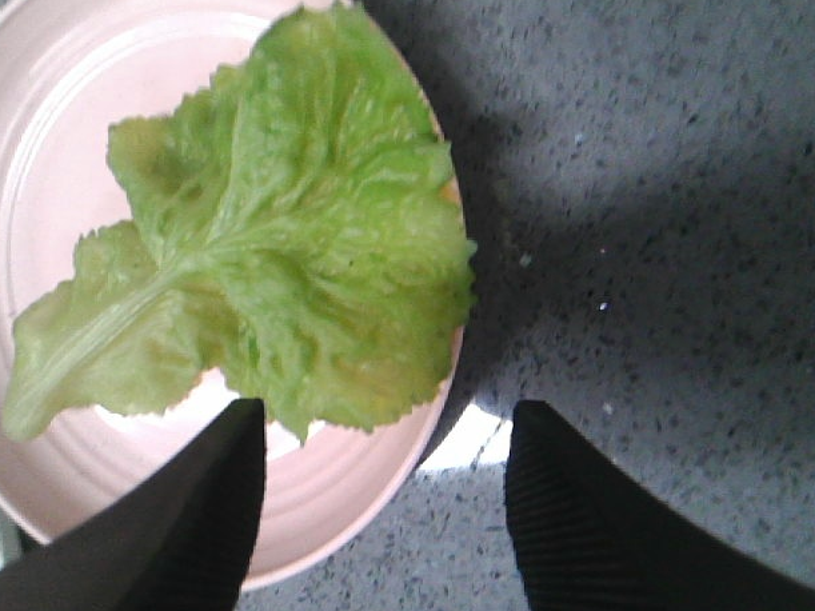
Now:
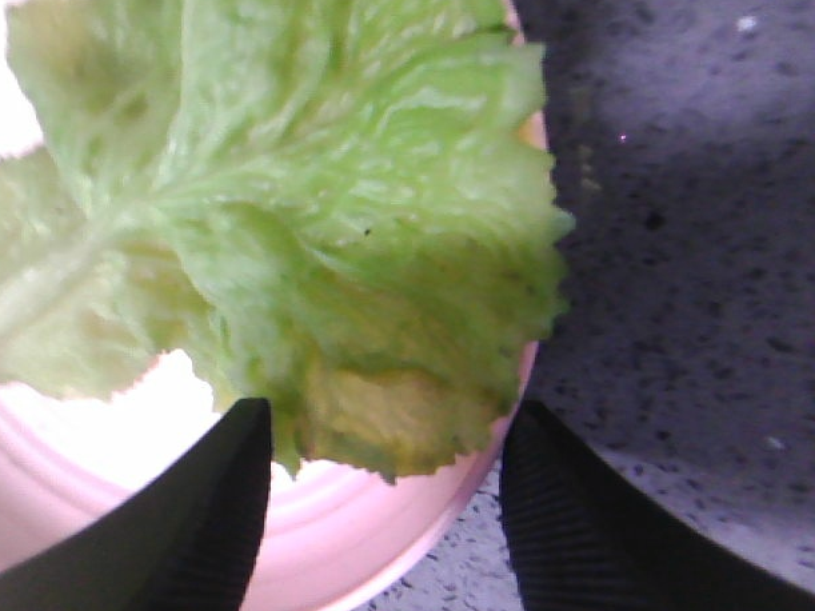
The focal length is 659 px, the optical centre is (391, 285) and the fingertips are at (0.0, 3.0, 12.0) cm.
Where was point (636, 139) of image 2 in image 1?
[514, 207]
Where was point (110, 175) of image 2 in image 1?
[177, 235]
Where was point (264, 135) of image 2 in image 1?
[283, 203]
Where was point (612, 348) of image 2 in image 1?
[501, 346]
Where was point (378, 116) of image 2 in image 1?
[356, 187]
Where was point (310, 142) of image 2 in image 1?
[313, 206]
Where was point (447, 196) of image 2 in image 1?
[399, 234]
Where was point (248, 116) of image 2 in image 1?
[273, 192]
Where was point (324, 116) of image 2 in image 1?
[323, 191]
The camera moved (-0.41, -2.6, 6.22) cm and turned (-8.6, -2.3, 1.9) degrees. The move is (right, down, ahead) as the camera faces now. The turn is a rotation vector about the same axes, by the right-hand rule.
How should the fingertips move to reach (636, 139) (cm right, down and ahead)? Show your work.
Match in image 1: (514, 207)
Lens distortion: small
With the camera's turn undone = (514, 207) rotated by (8.6, 2.3, -1.9) degrees = (541, 98)
Shift in x = 541 - 636 = -95 px
Pixels from centre = 541 - 391 = 150 px
Depth = (focal length × move right - pixels from centre × move ahead) / shift = (659 × (-0.41) - 150 × 6.22) / (-95) = (-270.19 - 933) / (-95) = -1203.19 / (-95) = 12.7 cm
Right of the camera = (x - centre x) × depth / focal length = (636 - 391) × 12.7 / 659 = 4.7 cm
Down from the camera = (y - centre y) × depth / focal length = (139 - 285) × 12.7 / 659 = -2.8 cm
Offset = (right, down, depth) - fingertips = (4.7, -2.8, 12.7) - (0.0, 3.0, 12.0) = (4.7, -5.8, 0.7) cm
Between the fingers? no
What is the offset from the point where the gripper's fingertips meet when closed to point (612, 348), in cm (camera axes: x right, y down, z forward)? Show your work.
Match in image 1: (501, 346)
Lens distortion: small
With the camera's turn undone = (501, 346) rotated by (8.6, 2.3, -1.9) degrees = (528, 243)
Shift in y = 243 - 348 = -105 px
Pixels from centre = 243 - 285 = -42 px
Depth = (focal length × move down - pixels from centre × move ahead) / shift = (659 × (-2.6) - (-42) × 6.22) / (-105) = (-1713.4 - (-261.24)) / (-105) = -1452.16 / (-105) = 13.8 cm
Right of the camera = (x - centre x) × depth / focal length = (612 - 391) × 13.8 / 659 = 4.6 cm
Down from the camera = (y - centre y) × depth / focal length = (348 - 285) × 13.8 / 659 = 1.3 cm
Offset = (right, down, depth) - fingertips = (4.6, 1.3, 13.8) - (0.0, 3.0, 12.0) = (4.6, -1.7, 1.8) cm
Between the fingers? no
